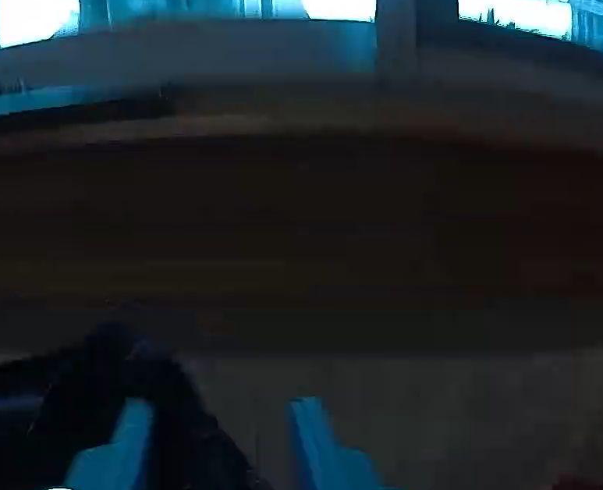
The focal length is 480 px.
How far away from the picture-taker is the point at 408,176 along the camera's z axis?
34.3 centimetres

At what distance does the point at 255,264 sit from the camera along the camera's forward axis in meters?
0.354

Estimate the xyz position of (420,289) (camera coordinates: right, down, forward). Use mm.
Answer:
(94, 33, 363)

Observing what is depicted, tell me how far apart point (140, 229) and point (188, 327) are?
8.6 centimetres

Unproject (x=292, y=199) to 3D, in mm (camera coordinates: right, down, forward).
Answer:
(-6, -33, 343)

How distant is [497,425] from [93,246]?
15.25 inches

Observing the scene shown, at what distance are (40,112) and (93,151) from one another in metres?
0.064

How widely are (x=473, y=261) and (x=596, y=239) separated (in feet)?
0.404

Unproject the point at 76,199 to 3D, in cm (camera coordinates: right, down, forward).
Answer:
(-16.9, -3.6, 33.2)

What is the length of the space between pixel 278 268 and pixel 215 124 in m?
0.115

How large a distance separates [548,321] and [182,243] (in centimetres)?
31.4

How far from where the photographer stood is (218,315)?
14.31 inches

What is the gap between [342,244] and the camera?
0.353 metres

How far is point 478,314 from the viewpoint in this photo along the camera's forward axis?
37.1cm

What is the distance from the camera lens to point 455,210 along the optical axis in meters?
0.350

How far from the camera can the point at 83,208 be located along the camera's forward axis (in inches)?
13.17

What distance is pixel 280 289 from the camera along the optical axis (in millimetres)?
360

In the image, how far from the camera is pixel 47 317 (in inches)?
13.99
